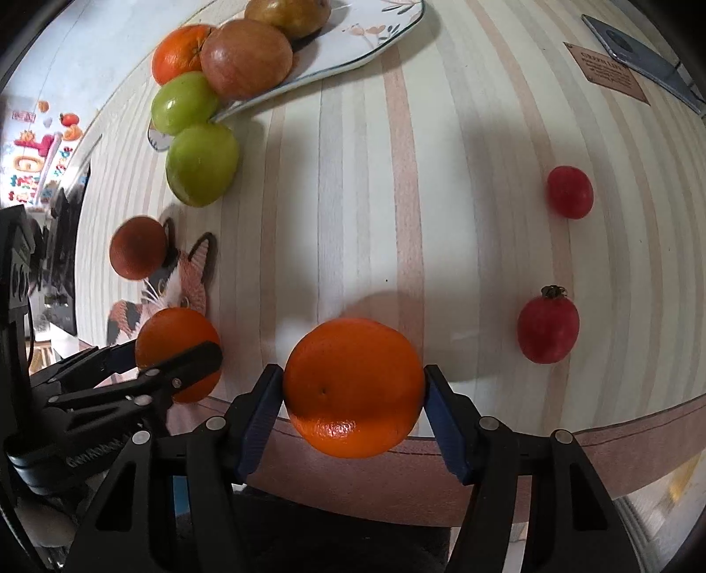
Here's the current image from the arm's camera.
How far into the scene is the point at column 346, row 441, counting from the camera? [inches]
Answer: 3.6 in
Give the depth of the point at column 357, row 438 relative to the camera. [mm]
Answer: 90 mm
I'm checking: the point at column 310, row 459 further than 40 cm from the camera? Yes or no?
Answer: No
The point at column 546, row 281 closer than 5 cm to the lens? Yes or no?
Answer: No
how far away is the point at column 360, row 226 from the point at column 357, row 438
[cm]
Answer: 10.3 cm
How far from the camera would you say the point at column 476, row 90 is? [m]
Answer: 0.115 m
